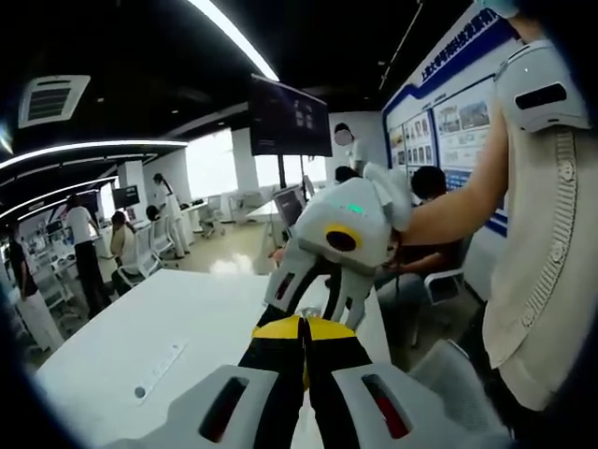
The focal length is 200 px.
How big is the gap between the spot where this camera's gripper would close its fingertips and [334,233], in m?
0.052

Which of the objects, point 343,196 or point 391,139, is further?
point 391,139

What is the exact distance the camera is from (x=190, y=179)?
5005 mm

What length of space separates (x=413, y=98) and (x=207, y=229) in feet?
16.222

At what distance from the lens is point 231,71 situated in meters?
2.209

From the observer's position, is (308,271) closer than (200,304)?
Yes

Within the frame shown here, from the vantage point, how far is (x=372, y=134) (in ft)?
13.729

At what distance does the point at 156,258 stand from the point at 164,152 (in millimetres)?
4760

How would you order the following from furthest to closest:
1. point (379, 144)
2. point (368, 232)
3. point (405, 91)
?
point (379, 144)
point (405, 91)
point (368, 232)

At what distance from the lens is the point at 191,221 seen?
13.978 feet

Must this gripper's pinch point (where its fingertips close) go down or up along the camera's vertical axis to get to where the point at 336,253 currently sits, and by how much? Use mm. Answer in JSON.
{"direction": "up", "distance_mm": 28}

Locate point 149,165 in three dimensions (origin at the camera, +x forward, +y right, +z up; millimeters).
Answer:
(4974, -5184, 2010)

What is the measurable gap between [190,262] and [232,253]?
0.802 m

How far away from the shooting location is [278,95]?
0.731m

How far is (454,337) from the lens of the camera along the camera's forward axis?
0.988 metres

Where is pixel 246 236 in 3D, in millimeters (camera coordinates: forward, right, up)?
(4150, -1233, -248)

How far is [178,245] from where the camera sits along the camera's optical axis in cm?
315.0

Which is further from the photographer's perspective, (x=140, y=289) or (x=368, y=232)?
(x=140, y=289)

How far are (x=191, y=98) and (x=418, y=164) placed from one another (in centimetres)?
409.0

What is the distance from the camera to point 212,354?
1.371 feet

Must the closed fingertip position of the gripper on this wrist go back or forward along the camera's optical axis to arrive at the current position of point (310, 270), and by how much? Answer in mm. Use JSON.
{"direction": "forward", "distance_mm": 45}

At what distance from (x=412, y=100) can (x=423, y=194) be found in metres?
2.292

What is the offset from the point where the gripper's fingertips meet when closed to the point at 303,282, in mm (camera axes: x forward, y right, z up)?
(43, 2, 0)

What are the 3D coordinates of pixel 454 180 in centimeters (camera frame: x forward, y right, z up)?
(159.7, 159.4, 46.9)

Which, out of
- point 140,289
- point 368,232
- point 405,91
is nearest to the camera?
point 368,232

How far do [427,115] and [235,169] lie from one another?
14.809 feet

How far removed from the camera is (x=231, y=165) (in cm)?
485.4
